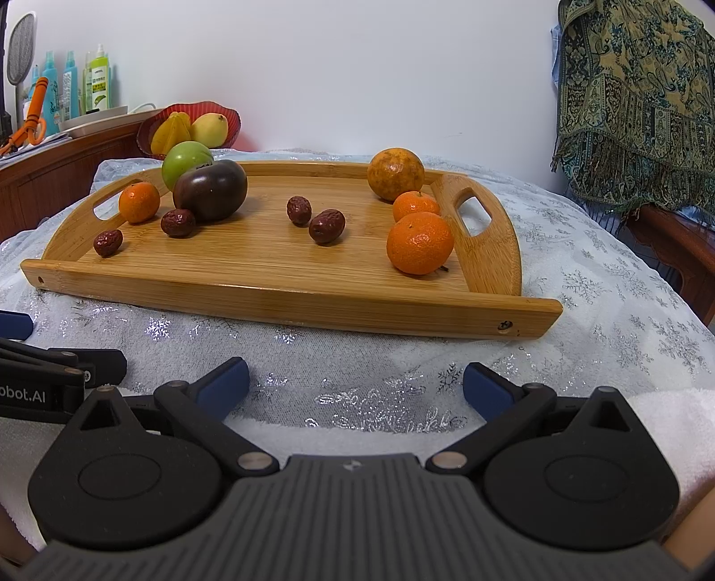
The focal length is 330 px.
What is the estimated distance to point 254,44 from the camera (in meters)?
0.58

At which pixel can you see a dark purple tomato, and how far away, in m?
(210, 190), 0.235 m

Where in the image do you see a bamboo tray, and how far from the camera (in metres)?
(286, 309), 0.162 metres

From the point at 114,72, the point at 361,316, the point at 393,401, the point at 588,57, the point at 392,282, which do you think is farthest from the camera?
the point at 114,72

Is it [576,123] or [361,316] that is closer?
[361,316]

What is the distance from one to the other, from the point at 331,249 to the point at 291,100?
1.941ft

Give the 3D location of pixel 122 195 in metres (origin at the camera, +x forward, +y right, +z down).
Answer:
(0.243, -0.212, -0.083)

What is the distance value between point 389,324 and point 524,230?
0.22m

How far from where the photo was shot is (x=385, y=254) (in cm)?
22.2

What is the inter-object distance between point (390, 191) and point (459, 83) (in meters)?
0.51

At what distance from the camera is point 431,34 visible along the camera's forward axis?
54.5 cm

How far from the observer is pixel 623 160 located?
1.635ft

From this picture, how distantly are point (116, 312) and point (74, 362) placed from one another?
9.0 cm

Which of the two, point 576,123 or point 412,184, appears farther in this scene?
point 576,123

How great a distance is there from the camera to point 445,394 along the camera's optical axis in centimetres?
14.3

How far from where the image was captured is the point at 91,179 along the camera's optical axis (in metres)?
0.44

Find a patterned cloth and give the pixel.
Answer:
[634,103]

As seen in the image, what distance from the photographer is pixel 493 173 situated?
0.56 m

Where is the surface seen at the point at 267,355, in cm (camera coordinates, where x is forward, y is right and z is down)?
(15.8, -4.3, 3.4)

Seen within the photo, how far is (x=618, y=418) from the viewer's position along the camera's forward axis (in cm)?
6.3
